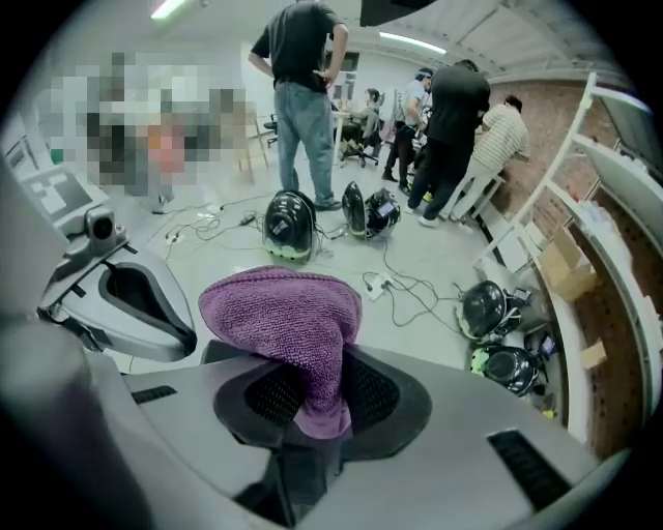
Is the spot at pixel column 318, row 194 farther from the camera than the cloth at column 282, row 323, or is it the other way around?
Probably the spot at pixel column 318, row 194.
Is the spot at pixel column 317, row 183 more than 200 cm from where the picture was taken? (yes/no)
no
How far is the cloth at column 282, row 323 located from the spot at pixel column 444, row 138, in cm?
It comes to 171.6 cm.
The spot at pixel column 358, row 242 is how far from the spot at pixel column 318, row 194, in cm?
Around 56.1 cm.
